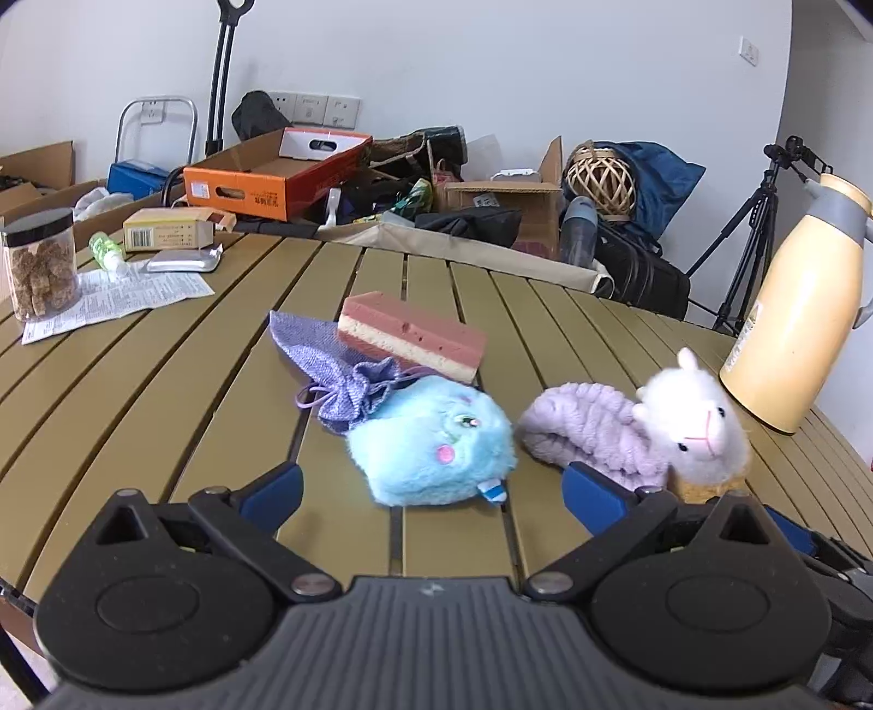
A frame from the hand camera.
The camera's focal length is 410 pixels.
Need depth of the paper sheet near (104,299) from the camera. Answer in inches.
Approximately 11.9 in.
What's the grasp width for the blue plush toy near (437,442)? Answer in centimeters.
I'd say 8.6 cm.
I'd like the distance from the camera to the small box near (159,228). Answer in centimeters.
Depth: 40.6 cm.
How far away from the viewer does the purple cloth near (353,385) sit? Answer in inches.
About 8.9 in from the camera.
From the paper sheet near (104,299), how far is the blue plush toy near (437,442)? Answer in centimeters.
Best guess: 36.1 cm.
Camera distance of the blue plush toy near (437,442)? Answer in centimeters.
Roughly 19.6 cm from the viewpoint.
